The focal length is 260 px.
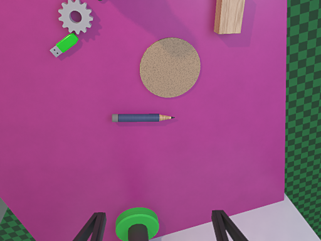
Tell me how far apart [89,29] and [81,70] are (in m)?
0.06

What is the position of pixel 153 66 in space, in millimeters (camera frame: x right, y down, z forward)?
(-11, -80, 380)

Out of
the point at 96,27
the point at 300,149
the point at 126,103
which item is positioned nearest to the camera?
the point at 96,27

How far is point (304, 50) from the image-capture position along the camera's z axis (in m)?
1.30

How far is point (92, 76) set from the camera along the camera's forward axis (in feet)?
1.24

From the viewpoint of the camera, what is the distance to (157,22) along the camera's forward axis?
0.35 meters

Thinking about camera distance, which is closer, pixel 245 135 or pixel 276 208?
pixel 245 135

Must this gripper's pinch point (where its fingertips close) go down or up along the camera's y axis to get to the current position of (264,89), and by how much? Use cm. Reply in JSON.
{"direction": "up", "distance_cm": 9.6}

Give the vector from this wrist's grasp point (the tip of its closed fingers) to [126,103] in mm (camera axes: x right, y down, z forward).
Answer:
(-53, -71, 289)

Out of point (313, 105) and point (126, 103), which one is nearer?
point (126, 103)

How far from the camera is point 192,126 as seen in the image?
448mm

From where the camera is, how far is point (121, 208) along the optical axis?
520 mm

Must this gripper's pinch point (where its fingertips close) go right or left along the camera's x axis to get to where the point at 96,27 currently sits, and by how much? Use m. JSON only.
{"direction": "left", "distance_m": 0.085}

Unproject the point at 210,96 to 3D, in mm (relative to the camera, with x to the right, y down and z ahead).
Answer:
(82, -40, 423)

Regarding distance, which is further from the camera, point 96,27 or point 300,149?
point 300,149

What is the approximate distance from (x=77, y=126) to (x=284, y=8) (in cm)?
36.0

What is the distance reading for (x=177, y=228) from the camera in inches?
22.67

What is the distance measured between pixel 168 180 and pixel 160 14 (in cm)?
30.3

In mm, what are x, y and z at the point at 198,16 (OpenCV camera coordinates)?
(54, -145, 359)

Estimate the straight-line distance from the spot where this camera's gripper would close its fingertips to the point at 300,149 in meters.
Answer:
1.77

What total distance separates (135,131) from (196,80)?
132mm

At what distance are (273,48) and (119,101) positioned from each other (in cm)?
25.3

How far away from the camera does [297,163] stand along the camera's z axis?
1692 mm

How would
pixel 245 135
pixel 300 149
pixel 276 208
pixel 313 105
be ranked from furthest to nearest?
1. pixel 300 149
2. pixel 313 105
3. pixel 276 208
4. pixel 245 135

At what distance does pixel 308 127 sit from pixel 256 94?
134.3 cm

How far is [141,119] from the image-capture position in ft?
1.35

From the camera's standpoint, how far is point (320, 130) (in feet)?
5.19
